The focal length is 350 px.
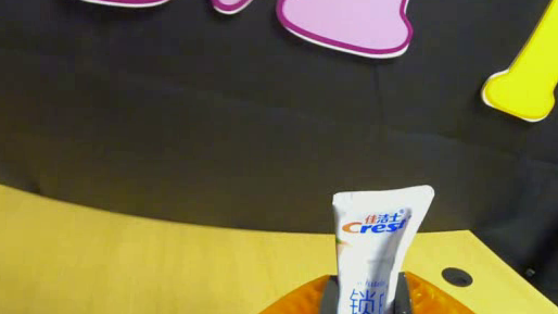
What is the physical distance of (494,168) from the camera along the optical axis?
47.4 cm

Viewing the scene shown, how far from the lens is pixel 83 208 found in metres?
0.448

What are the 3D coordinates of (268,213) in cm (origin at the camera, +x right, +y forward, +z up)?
(-1.6, 46.0, -8.5)

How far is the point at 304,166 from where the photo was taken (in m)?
0.421

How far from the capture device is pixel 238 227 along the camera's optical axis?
1.572ft

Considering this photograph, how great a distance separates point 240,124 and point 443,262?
1.337 ft

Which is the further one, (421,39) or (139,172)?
(139,172)

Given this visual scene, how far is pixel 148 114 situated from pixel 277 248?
26.9 centimetres

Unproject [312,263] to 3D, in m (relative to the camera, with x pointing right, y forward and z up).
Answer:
(0.040, 0.465, -0.169)

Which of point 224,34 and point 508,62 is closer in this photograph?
point 224,34

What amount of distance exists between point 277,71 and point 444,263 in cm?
43.2

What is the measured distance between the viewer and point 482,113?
40.6 cm

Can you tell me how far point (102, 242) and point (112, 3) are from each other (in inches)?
12.53

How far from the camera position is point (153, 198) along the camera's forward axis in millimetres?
429

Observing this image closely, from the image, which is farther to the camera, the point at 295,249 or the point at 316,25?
the point at 295,249

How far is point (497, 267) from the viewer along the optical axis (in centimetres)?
50.0

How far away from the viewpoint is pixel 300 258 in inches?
18.59

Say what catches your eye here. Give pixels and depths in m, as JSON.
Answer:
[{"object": "toothpaste", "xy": [370, 290], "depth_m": 0.126}]
